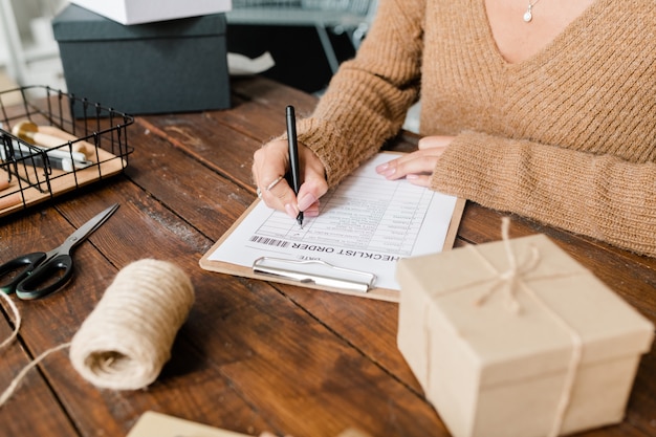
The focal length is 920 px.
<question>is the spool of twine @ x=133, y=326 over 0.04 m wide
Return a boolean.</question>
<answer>True</answer>
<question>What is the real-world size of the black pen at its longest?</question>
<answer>0.145 m.</answer>
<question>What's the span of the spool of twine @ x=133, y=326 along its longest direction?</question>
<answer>0.130 m.</answer>
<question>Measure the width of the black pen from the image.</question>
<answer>0.010 m.</answer>
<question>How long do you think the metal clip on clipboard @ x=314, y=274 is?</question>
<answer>0.129 m.</answer>
